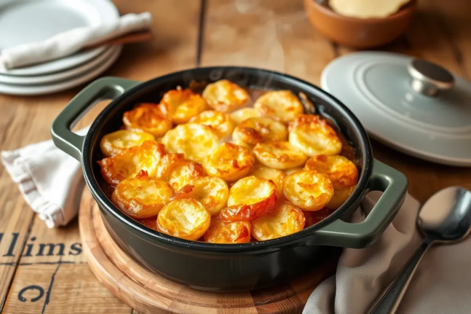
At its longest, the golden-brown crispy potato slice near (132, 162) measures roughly 2.5 inches.
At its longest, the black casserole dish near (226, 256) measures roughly 11.5 inches.
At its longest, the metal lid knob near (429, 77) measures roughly 2.2 inches.
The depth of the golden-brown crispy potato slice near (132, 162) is 26.6 inches.
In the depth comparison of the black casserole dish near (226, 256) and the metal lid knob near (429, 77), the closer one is the black casserole dish.
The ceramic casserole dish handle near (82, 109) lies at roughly 27.4 inches from the camera.
